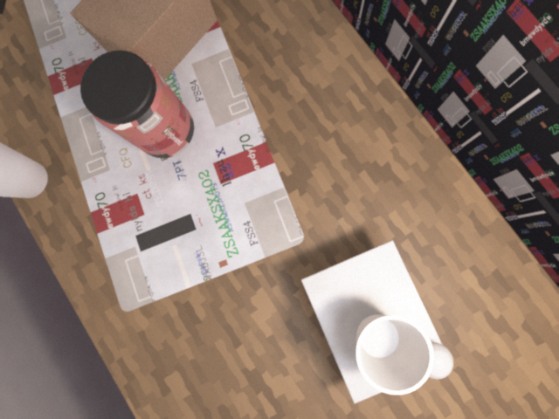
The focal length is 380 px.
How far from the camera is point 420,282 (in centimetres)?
49.5

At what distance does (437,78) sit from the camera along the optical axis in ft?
2.46

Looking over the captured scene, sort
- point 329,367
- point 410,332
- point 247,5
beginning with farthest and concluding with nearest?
point 247,5, point 329,367, point 410,332

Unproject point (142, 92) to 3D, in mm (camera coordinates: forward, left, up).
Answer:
(398, 144, 123)

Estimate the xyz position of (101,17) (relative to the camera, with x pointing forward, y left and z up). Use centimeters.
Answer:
(47.1, 22.1, 24.0)

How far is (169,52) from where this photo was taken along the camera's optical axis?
0.52m

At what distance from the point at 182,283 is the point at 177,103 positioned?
238mm

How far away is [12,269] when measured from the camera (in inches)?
36.30

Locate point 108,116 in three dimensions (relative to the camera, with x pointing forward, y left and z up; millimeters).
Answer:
(398, 179, 98)

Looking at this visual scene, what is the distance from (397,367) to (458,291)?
17.0cm

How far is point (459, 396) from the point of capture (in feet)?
1.56

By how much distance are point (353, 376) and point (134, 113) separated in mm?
367

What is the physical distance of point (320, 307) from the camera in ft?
1.39

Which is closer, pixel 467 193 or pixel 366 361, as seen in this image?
pixel 366 361

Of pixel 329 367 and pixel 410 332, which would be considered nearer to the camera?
pixel 410 332

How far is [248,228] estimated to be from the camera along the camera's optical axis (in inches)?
20.48

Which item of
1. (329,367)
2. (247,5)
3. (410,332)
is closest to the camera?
(410,332)

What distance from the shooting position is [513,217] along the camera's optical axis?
0.81 metres

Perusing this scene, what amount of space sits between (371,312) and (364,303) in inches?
0.50

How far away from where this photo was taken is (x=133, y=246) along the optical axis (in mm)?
529

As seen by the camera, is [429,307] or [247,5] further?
[247,5]

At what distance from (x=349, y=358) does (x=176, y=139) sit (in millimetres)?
342

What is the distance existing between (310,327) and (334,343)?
8.2cm
